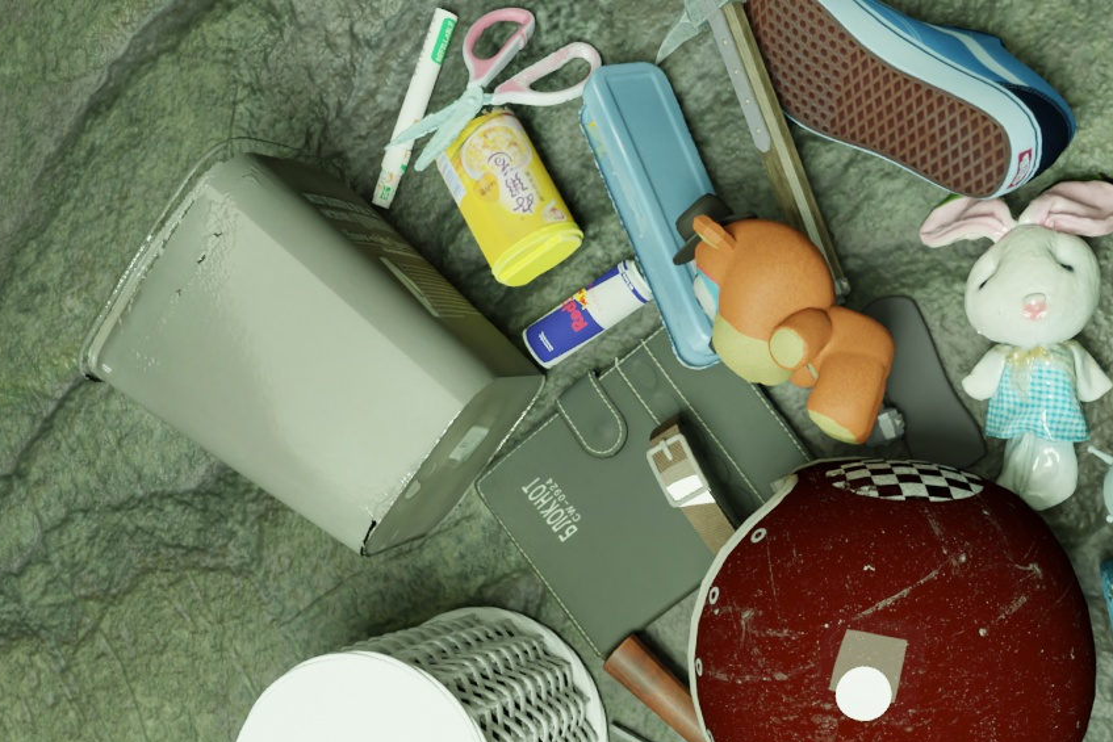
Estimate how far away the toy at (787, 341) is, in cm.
71.9
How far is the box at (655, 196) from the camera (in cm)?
80.7
